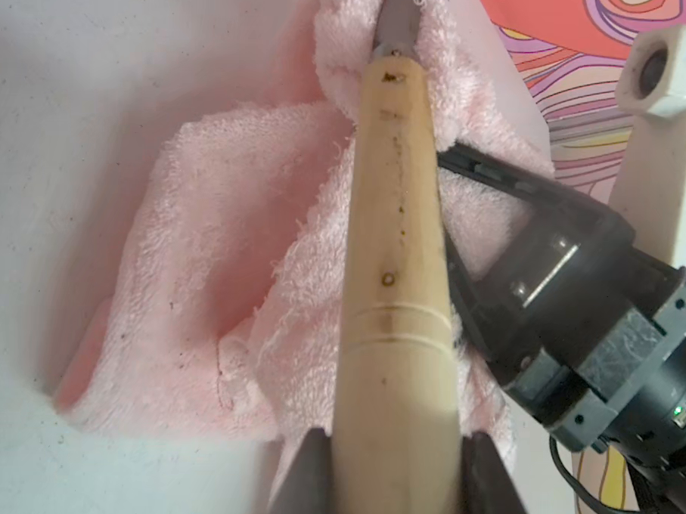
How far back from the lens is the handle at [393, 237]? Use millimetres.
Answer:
about 117 mm
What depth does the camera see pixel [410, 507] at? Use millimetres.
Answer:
about 86 mm
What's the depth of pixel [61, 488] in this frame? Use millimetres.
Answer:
about 179 mm
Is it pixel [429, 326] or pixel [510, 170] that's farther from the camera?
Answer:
pixel [510, 170]
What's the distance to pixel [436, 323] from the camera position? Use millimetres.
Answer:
about 107 mm
